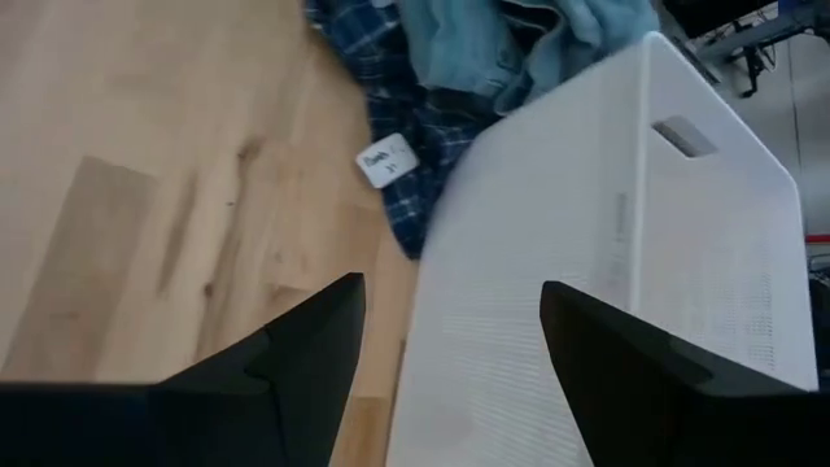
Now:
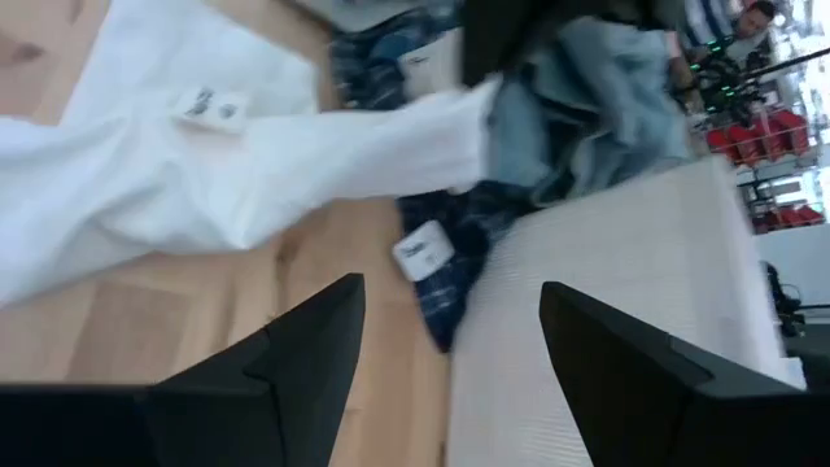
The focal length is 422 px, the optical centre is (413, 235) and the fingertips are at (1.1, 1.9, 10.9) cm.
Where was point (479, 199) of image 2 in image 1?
[441, 110]
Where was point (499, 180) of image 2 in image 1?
[458, 90]
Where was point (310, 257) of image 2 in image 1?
[271, 158]
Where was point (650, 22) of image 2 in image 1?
out of view
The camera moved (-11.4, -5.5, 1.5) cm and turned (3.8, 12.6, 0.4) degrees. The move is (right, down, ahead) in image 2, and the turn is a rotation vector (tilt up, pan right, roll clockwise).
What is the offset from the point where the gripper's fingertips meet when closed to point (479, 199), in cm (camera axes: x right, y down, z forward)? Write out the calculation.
In image 1: (441, 110)
Lens distortion: small
With the camera's turn undone = (441, 110) rotated by (-3.8, -12.6, -0.4) degrees = (347, 139)
Disparity in x = 347 - 479 = -132 px
Pixels from centre = 347 - 413 = -66 px
Depth = (focal length · move right - pixels from centre · move ahead) / disparity = (422 · (-11.4) - (-66) · 1.5) / (-132) = (-4810.8 - (-99)) / (-132) = -4711.8 / (-132) = 35.7 cm
Right of the camera = (x - centre x) · depth / focal length = (479 - 413) · 35.7 / 422 = 5.6 cm
Down from the camera = (y - centre y) · depth / focal length = (199 - 235) · 35.7 / 422 = -3.0 cm
From the fingertips = (right, down, depth) - fingertips = (5.6, -3.0, 35.7) - (1.1, 1.9, 10.9) = (4.5, -4.9, 24.8) cm
Between the fingers? no
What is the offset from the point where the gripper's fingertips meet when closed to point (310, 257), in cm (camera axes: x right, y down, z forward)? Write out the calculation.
In image 1: (271, 158)
Lens distortion: small
With the camera's turn undone = (271, 158) rotated by (-3.8, -12.6, -0.4) degrees = (159, 181)
Disparity in x = 159 - 310 = -151 px
Pixels from centre = 159 - 413 = -254 px
Depth = (focal length · move right - pixels from centre · move ahead) / disparity = (422 · (-11.4) - (-254) · 1.5) / (-151) = (-4810.8 - (-381)) / (-151) = -4429.8 / (-151) = 29.3 cm
Right of the camera = (x - centre x) · depth / focal length = (310 - 413) · 29.3 / 422 = -7.2 cm
Down from the camera = (y - centre y) · depth / focal length = (257 - 235) · 29.3 / 422 = 1.5 cm
From the fingertips = (right, down, depth) - fingertips = (-7.2, 1.5, 29.3) - (1.1, 1.9, 10.9) = (-8.3, -0.4, 18.4) cm
Between the fingers? no
